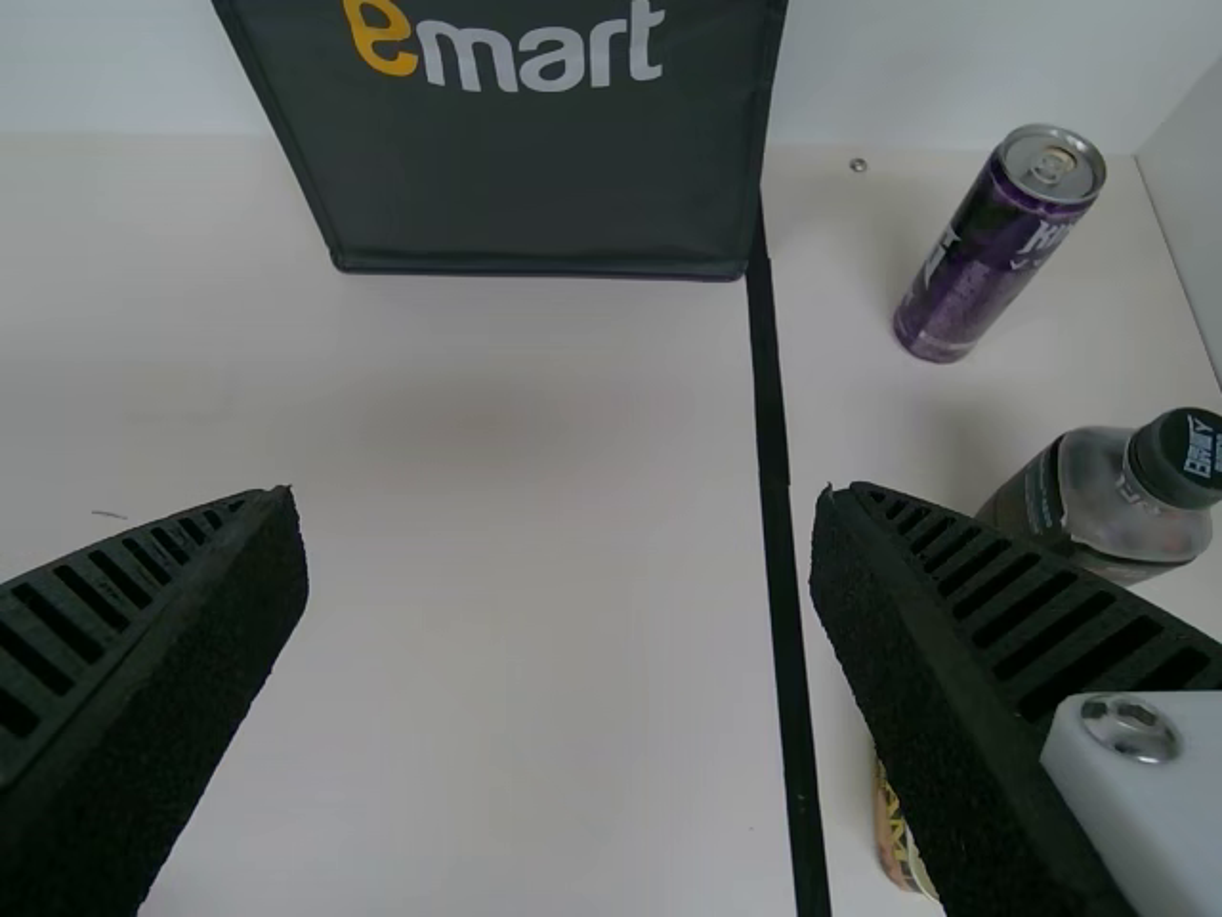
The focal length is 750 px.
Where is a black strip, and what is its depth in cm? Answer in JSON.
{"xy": [757, 300], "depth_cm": 52.7}
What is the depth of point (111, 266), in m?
0.533
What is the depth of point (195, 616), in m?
0.083
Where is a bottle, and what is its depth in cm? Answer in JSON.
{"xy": [1110, 497], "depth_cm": 32.7}
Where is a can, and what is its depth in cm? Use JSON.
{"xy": [1041, 180], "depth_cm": 37.9}
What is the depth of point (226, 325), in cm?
51.2
